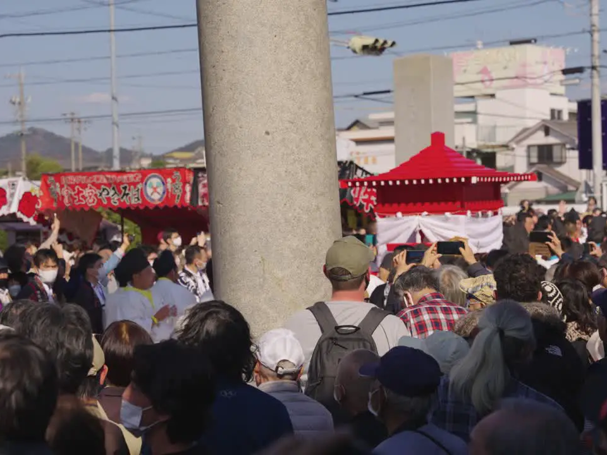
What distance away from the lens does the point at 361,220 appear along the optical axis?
22847mm

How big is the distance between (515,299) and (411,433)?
2.34 meters

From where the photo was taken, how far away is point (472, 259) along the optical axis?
8177mm

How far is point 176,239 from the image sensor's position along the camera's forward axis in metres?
16.7

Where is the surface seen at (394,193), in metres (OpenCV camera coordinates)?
(1.15, -0.44, 12.33)

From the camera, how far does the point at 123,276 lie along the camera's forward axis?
7750 millimetres

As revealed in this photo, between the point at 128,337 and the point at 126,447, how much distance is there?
1.93ft

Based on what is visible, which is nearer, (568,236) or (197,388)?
(197,388)

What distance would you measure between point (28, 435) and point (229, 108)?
8.24 ft

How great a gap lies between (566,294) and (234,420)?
313cm

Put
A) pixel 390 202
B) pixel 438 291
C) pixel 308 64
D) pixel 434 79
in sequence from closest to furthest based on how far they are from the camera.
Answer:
pixel 308 64 < pixel 438 291 < pixel 390 202 < pixel 434 79

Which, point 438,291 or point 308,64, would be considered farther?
point 438,291

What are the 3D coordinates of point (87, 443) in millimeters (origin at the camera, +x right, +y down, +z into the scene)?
(-745, 746, 3375)

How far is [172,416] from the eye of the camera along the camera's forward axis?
3.06 meters

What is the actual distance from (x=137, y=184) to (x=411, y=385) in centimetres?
1946

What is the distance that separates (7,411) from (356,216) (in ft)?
65.7

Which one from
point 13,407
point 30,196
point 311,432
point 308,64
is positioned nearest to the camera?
point 13,407

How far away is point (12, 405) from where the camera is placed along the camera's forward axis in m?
2.77

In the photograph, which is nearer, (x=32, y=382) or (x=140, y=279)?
(x=32, y=382)

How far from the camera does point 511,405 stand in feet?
7.60

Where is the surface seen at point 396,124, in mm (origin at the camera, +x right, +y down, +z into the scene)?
(1753, -1943, 18227)

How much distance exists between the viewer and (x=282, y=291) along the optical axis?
506cm

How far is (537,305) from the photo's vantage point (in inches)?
194
